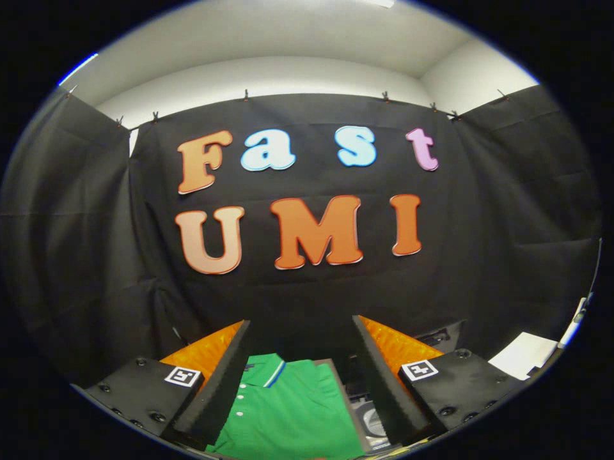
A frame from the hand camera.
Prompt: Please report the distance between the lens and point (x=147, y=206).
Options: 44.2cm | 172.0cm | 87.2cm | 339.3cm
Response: 87.2cm

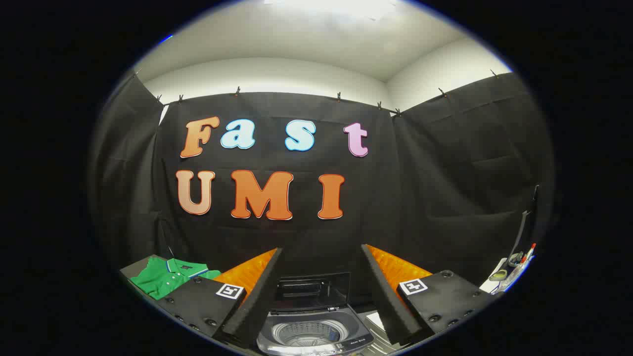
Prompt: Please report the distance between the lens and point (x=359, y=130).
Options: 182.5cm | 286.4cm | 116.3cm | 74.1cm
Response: 116.3cm

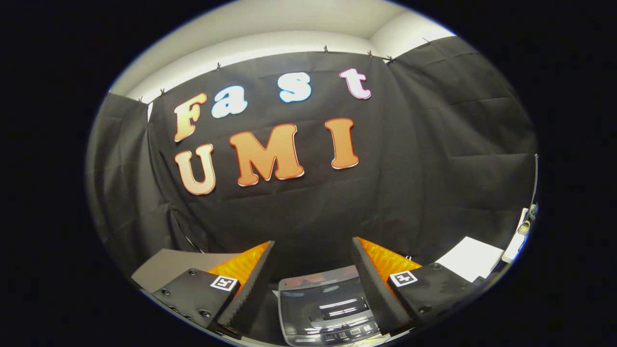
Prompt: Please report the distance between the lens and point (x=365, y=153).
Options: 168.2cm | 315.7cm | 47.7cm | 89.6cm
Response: 89.6cm

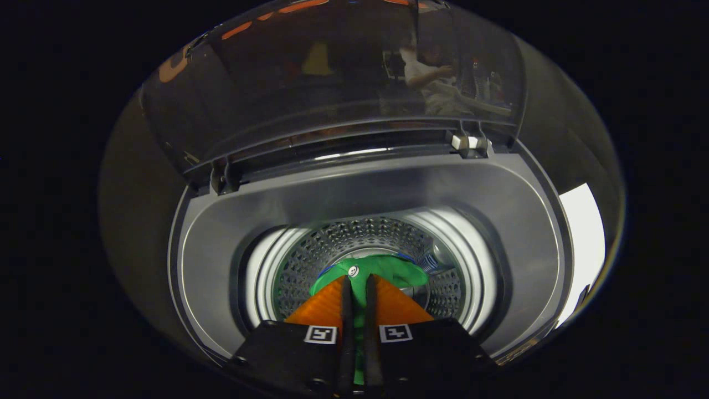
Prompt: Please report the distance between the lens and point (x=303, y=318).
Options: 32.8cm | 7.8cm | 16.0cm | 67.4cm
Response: 7.8cm

